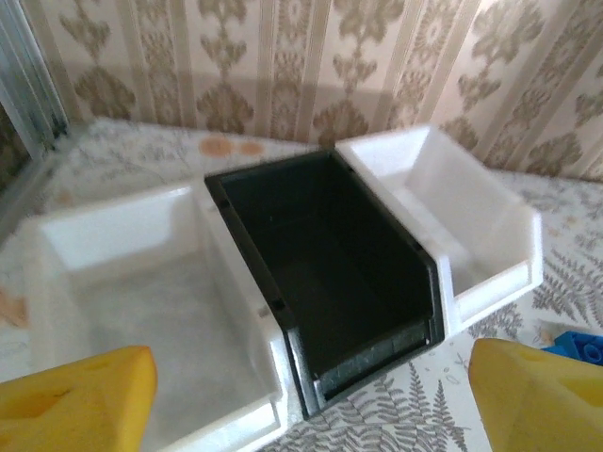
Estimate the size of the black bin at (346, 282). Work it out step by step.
Physical span ≈ 18.0 cm
Edge pixels: (292, 157), (383, 370)
Span in the image = √((383 - 292)² + (370 - 157)²) = 232 px
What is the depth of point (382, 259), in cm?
29.7
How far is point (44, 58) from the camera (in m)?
0.401
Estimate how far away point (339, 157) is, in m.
0.319
